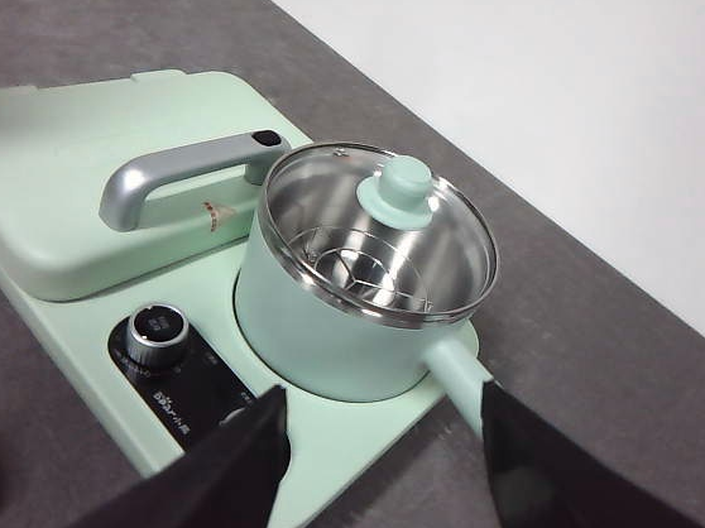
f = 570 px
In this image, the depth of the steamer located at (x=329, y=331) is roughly 32 cm.
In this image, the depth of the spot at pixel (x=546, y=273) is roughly 63 cm.
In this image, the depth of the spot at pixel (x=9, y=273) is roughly 35 cm.
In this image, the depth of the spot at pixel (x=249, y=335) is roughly 37 cm.
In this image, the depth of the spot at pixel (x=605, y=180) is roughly 67 cm.
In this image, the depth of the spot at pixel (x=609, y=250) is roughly 69 cm.
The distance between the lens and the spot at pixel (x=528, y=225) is 69 cm.
